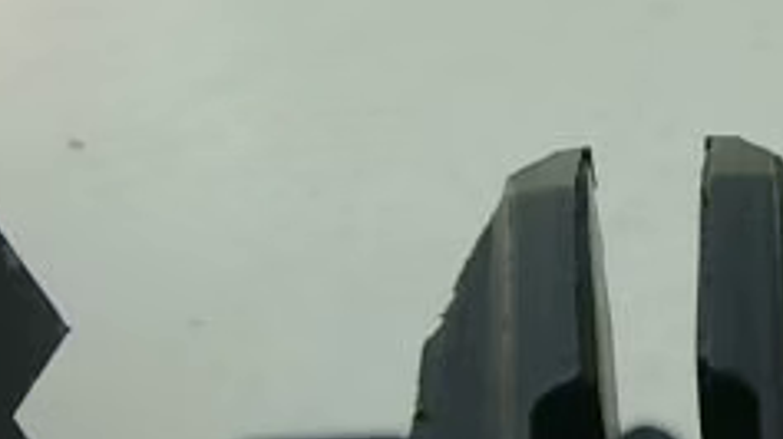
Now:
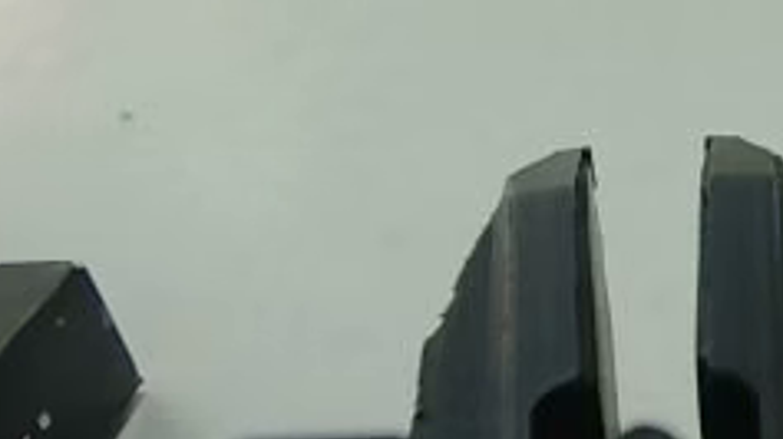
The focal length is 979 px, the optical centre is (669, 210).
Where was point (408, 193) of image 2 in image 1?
[385, 227]
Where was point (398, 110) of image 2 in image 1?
[374, 133]
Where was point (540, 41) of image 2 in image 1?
[523, 58]
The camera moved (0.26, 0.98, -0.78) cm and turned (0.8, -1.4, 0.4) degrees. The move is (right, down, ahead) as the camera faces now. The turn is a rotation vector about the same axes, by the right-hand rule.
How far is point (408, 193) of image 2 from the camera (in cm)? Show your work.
In image 1: (385, 227)
Lens distortion: small
Without the rotation = (385, 227) rotated by (-0.8, 1.4, -0.4) degrees = (411, 242)
Disparity in y = 242 - 193 = 49 px
Pixels from centre = 242 - 210 = 32 px
Depth = (focal length · move down - pixels from centre · move ahead) / disparity = (979 · 0.98 - 32 · (-0.78)) / 49 = (959.42 - (-24.96)) / 49 = 984.38 / 49 = 20.1 cm
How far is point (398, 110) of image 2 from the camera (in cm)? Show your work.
In image 1: (374, 133)
Lens distortion: small
Without the rotation = (374, 133) rotated by (-0.8, 1.4, -0.4) degrees = (400, 149)
Disparity in y = 149 - 110 = 39 px
Pixels from centre = 149 - 210 = -61 px
Depth = (focal length · move down - pixels from centre · move ahead) / disparity = (979 · 0.98 - (-61) · (-0.78)) / 39 = (959.42 - 47.58) / 39 = 911.84 / 39 = 23.4 cm
